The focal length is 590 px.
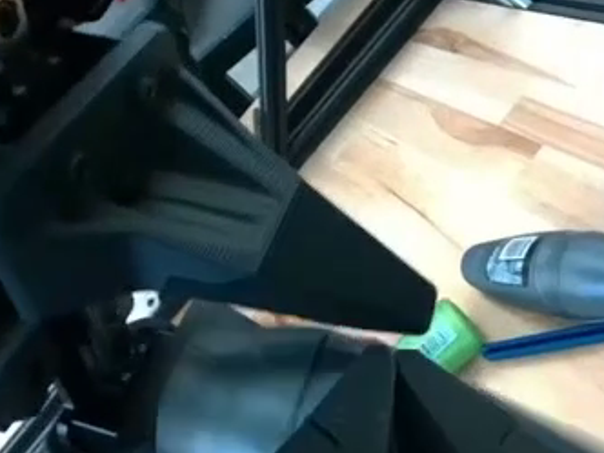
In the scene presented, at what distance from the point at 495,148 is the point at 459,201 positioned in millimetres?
45

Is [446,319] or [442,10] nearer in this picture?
[446,319]

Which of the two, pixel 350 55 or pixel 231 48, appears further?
pixel 231 48

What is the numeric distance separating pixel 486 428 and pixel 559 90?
378 millimetres

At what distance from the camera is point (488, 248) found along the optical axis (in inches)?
13.20

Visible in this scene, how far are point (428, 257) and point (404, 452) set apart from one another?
1.031 ft

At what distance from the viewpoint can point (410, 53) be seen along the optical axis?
0.547m

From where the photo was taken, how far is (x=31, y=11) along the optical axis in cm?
12.0

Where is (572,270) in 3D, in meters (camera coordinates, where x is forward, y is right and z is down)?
(0.274, 0.130, 0.021)

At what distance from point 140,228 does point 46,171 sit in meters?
0.017

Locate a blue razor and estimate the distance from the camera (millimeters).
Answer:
(597,330), 282 millimeters

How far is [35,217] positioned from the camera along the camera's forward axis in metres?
0.099

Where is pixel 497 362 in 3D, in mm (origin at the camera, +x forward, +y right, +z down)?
(318, 109, 76)

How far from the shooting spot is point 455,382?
86 mm

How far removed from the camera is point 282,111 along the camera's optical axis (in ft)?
1.756

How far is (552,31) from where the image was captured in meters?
0.432

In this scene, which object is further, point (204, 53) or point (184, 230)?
point (204, 53)

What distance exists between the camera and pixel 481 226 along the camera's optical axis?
38.0cm
